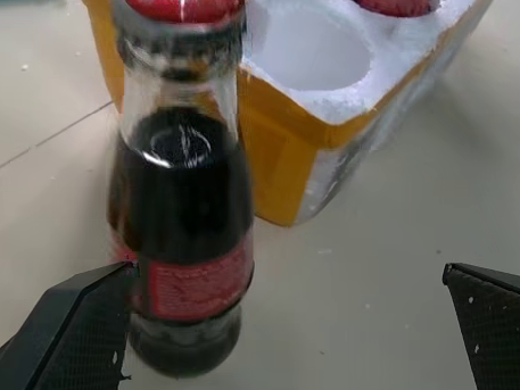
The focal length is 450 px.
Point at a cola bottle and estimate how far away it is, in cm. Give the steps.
Pixel: (179, 207)
Endpoints: (112, 172), (247, 172)
Apparent span = 247 − 112 = 135 px
True span ≈ 4.2 cm
Distance from the camera = focal length × true span / apparent span = 450 × 4.2 / 135 = 14.0 cm
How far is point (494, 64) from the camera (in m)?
0.390
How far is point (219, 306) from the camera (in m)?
0.167
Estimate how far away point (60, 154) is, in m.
0.282
